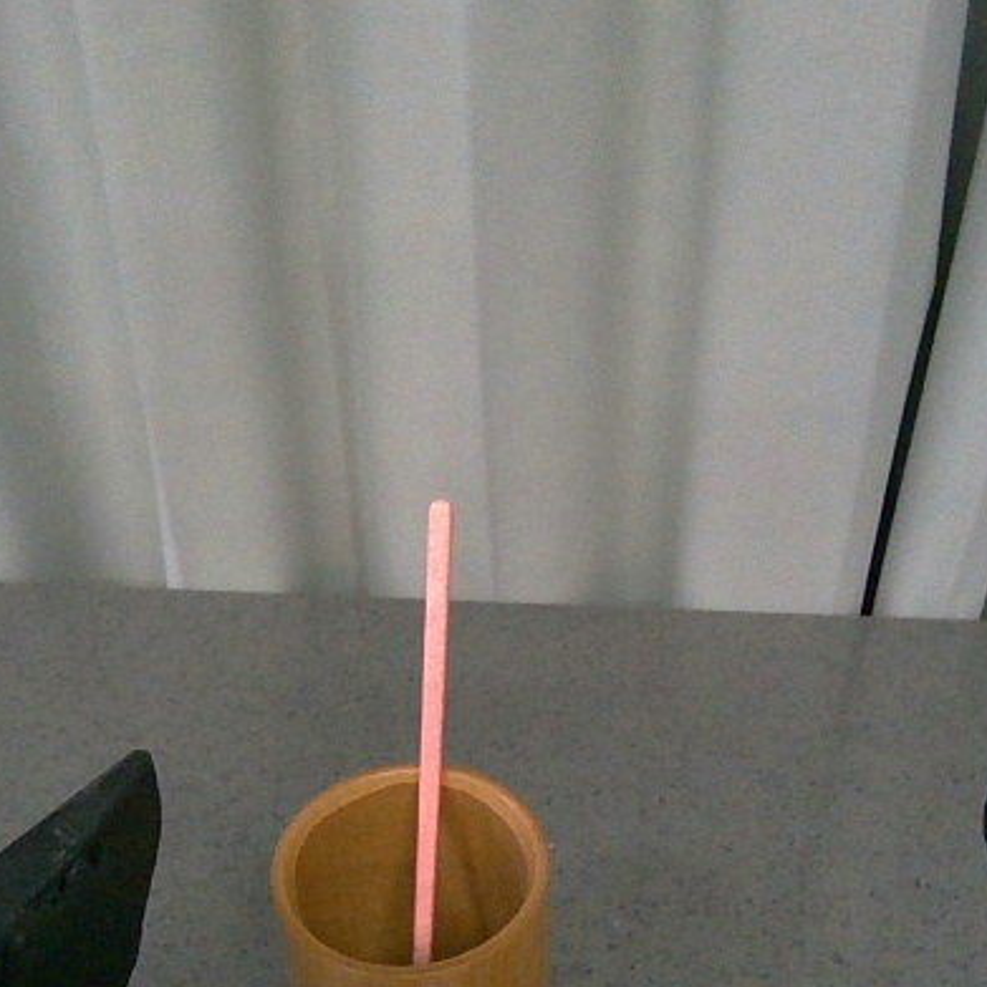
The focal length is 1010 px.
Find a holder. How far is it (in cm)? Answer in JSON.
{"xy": [412, 970], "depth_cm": 26.1}
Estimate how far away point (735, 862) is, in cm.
46.1
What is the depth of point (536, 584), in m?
0.661
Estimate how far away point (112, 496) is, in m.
0.692
